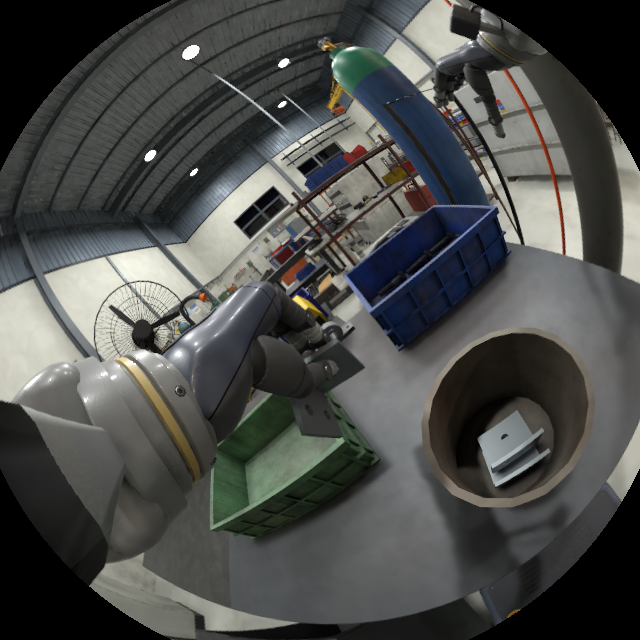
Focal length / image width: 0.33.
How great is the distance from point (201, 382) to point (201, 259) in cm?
1205.6

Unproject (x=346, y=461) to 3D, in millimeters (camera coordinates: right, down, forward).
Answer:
(41, 218, 276)

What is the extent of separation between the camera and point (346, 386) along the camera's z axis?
0.493 metres

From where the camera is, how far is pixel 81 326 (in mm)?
2278

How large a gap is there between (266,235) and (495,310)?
11089 mm

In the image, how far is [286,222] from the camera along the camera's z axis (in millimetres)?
4430

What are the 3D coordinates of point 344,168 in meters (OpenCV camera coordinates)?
(0.201, -1.246, 1.433)

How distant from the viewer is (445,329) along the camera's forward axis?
397mm

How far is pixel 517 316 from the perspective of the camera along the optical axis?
0.901 ft

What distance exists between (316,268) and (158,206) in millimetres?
10458

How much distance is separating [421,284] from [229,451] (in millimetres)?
639

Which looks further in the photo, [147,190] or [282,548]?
[147,190]

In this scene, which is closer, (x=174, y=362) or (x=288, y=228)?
(x=174, y=362)

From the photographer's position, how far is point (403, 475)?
24.9 cm

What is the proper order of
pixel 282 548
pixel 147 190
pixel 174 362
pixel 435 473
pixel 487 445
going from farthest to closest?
pixel 147 190, pixel 282 548, pixel 487 445, pixel 435 473, pixel 174 362

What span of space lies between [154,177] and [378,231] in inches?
381.98

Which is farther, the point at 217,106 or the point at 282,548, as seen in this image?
the point at 217,106

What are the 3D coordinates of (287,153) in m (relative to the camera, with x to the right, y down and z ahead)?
(-1.674, -8.574, 8.516)

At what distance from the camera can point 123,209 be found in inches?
207.65

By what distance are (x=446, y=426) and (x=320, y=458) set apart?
17.3cm

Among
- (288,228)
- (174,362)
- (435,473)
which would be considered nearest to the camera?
(174,362)

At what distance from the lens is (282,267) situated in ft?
8.112

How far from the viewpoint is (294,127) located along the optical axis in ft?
26.180
